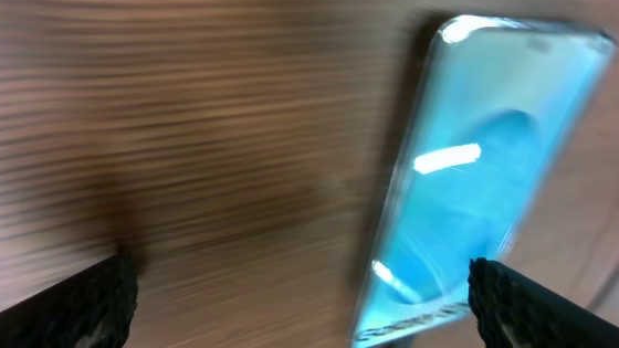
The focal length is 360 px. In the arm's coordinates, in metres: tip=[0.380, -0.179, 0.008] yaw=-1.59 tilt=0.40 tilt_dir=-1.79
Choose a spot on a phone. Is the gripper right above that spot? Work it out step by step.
Phone: at (512, 76)
Spot straight below the gripper: (281, 227)
Offset right in the image ≈ 0.071 m
Offset up in the image ≈ 0.042 m
Image right, in the arm's axes = (cos(yaw), sin(yaw)) = (cos(-1.59), sin(-1.59)) = (-0.019, -1.000)
Image up, in the arm's axes = (-sin(yaw), cos(yaw)) = (1.000, -0.019)
Move = offset right × image right + offset up × image up = 0.071 × (-0.019, -1.000) + 0.042 × (1.000, -0.019) = (0.041, -0.072) m
Target = tip + move = (0.380, -0.179) + (0.041, -0.072) = (0.421, -0.251) m
Length of the move = √(0.041² + (-0.072)²) = 0.083 m
Lined up (within 0.02 m)? 0.083 ≥ 0.02, so no
